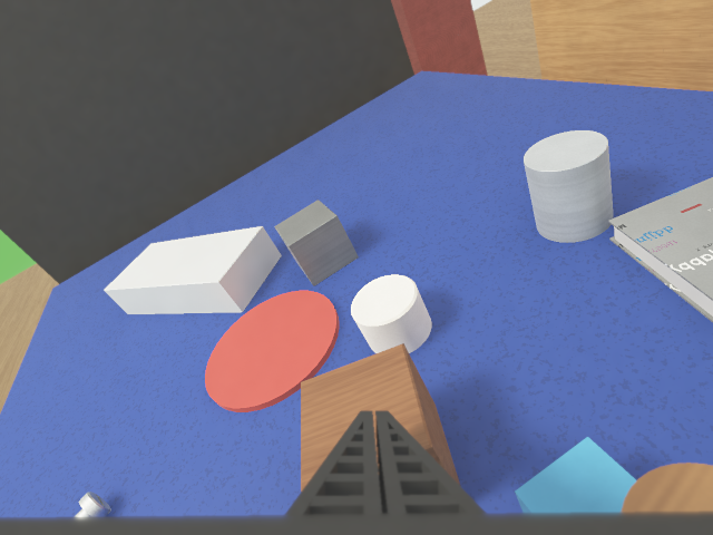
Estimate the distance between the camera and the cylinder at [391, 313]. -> 8.2 inches
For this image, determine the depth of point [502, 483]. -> 6.2 inches
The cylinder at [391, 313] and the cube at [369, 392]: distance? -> 2.3 inches
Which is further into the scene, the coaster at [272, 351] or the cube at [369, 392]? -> the coaster
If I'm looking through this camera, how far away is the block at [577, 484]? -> 4.8 inches
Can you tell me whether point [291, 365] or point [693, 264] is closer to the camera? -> point [693, 264]
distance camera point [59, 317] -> 17.6 inches
